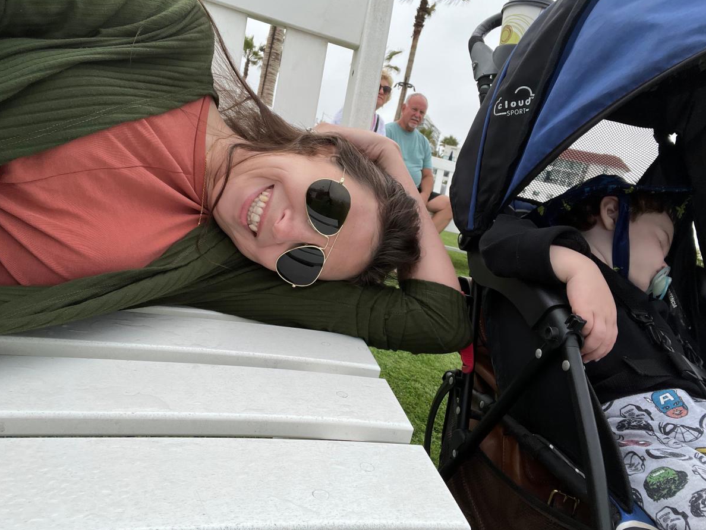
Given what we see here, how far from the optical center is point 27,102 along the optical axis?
40.0 inches

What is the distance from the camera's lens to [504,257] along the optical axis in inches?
43.8

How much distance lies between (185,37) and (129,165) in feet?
1.31

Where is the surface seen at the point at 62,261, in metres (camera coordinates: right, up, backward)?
(-0.68, 0.01, -1.07)

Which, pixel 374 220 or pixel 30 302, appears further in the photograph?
pixel 374 220

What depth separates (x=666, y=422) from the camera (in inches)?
43.9

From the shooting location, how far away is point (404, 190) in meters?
1.58

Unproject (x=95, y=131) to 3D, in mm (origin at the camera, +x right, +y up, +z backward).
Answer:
(-610, 317, -1090)

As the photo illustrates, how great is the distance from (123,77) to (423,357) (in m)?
2.43

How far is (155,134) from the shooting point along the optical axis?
1.23 metres

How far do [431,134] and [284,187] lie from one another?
40649 mm

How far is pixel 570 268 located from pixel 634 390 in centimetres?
45

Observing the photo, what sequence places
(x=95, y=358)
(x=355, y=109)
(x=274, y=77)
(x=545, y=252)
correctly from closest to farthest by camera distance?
(x=95, y=358), (x=545, y=252), (x=355, y=109), (x=274, y=77)

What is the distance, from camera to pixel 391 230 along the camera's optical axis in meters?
1.44

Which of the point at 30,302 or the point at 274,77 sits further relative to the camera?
the point at 274,77

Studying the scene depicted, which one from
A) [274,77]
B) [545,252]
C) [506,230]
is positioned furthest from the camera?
[274,77]

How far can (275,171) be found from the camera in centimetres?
128

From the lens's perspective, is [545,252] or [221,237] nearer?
[545,252]

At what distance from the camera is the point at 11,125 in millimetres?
986

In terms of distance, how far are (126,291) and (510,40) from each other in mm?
1572

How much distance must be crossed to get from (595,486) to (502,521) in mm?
396

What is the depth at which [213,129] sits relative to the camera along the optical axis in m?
1.42

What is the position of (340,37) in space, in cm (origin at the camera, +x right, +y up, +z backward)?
(-5, 103, -206)
